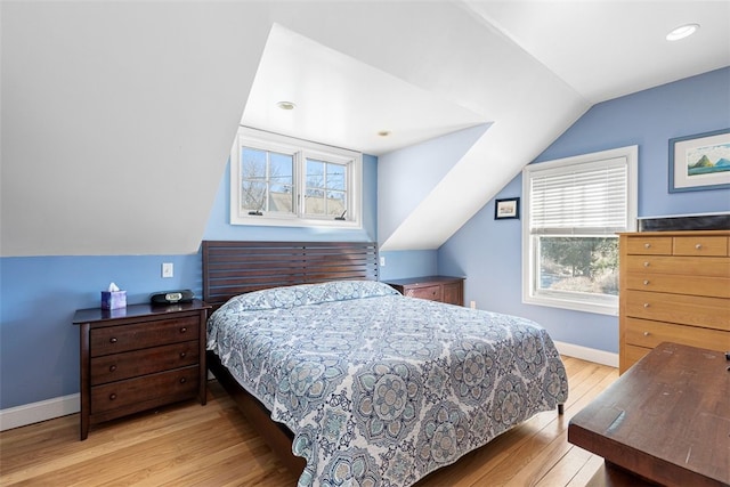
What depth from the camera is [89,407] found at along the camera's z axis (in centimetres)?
212

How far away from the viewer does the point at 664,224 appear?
2531 millimetres

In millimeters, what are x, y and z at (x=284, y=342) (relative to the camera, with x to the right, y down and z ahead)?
(-445, 549, 1892)

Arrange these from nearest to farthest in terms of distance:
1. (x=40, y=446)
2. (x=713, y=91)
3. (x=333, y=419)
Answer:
(x=333, y=419) < (x=40, y=446) < (x=713, y=91)

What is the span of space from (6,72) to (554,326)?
448 cm

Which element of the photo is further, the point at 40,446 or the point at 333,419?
the point at 40,446

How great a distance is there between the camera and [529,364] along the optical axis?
2092 millimetres

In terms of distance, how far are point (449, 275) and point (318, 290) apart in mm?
2224

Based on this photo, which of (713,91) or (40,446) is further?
(713,91)

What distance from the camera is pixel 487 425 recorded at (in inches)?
72.3

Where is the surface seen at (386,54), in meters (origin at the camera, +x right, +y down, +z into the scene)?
(0.12, -1.12, 2.02)

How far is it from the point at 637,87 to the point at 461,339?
9.21 ft

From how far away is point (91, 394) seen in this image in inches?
83.4

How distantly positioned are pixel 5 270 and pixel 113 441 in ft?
4.31

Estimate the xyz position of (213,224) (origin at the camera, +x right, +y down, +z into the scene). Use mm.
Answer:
(-1326, -170, 2998)

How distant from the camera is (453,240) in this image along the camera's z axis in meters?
4.61

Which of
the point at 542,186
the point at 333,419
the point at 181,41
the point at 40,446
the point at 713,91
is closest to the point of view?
the point at 333,419

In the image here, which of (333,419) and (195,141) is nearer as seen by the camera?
(333,419)

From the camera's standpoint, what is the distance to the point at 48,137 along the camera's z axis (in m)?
1.77

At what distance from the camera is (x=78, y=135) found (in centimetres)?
182

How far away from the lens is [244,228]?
319 centimetres

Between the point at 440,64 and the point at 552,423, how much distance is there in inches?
96.2

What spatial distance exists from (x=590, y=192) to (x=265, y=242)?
3.20 metres
